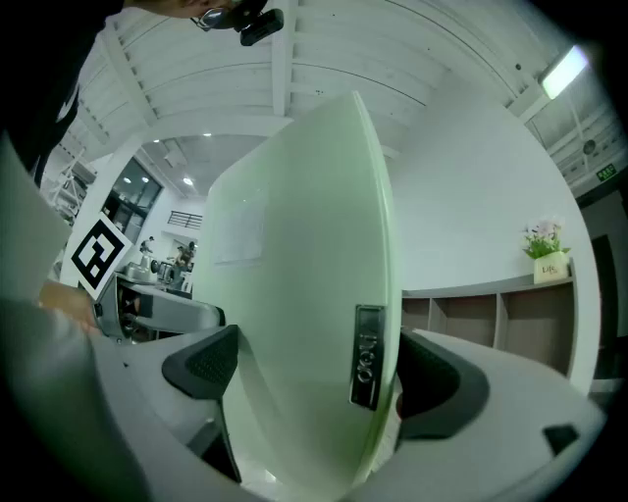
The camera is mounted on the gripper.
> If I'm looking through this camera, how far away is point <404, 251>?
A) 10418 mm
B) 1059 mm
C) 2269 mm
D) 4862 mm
B)
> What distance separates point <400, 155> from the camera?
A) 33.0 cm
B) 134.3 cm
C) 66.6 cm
B)
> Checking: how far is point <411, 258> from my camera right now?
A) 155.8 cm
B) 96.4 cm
B)
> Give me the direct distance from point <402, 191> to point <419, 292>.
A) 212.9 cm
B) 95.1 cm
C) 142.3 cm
B)
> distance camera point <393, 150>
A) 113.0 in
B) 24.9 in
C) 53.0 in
C)
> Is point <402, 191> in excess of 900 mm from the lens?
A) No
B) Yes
B)
